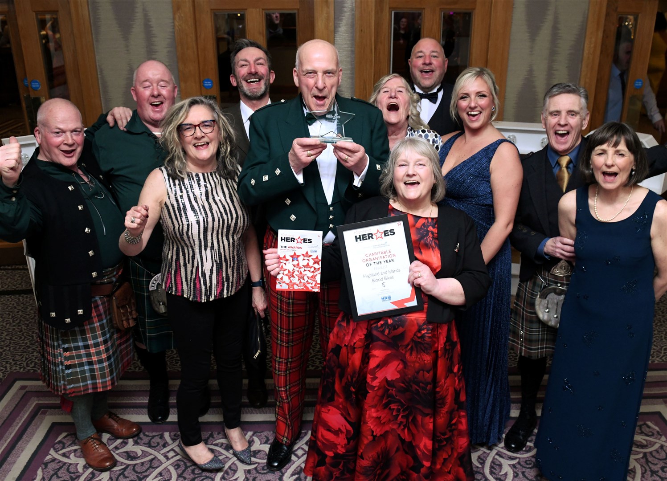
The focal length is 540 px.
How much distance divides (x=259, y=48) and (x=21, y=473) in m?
2.48

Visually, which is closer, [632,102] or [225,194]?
[225,194]

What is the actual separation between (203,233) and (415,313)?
0.90 metres

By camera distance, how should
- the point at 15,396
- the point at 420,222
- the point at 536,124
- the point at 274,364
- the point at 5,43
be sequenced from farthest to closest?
the point at 5,43, the point at 536,124, the point at 15,396, the point at 274,364, the point at 420,222

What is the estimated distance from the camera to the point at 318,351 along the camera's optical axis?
3.65 metres

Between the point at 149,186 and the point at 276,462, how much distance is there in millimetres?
1371

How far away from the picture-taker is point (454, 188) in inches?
92.8

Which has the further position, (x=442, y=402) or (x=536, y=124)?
(x=536, y=124)

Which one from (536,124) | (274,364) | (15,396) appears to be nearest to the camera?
(274,364)

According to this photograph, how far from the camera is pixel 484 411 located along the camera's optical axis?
2.55 metres

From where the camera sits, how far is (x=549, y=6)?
15.9ft

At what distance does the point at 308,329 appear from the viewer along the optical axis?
2432 mm

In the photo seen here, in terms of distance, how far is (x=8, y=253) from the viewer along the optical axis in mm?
4953

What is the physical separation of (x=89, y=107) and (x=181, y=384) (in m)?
3.64

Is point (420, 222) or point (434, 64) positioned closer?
point (420, 222)

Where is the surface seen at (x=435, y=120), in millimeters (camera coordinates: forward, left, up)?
(3232, -604, 717)

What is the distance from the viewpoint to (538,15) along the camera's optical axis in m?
4.87

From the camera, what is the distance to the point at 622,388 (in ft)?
6.91

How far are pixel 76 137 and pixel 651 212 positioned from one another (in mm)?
2299

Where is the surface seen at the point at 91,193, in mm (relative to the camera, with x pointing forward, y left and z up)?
(2377, 1060, 206)

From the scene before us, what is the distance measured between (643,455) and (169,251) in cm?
239

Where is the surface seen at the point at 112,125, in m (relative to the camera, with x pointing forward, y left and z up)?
(2.72, 1.10, 0.57)

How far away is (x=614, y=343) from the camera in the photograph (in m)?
2.08
